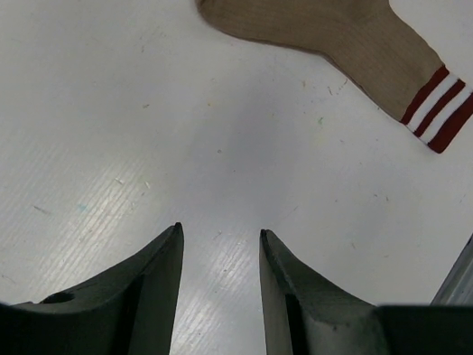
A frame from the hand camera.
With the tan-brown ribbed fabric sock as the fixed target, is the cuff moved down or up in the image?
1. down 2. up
2
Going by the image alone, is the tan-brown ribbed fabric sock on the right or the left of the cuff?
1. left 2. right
1
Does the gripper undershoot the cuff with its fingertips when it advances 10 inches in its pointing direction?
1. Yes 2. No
2
